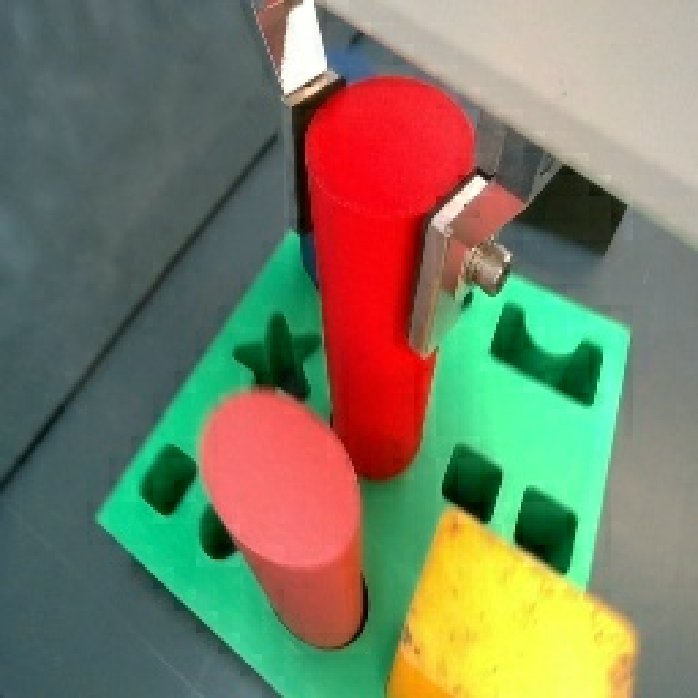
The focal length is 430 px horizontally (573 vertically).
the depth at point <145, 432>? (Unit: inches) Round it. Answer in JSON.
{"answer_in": 12}

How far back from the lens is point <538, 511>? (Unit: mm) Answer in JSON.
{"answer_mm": 231}

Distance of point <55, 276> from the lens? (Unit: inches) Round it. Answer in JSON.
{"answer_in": 12}

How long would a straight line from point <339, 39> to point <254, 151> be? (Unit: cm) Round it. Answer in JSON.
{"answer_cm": 18}

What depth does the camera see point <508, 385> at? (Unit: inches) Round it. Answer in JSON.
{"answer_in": 10}

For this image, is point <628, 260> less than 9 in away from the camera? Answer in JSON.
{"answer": false}

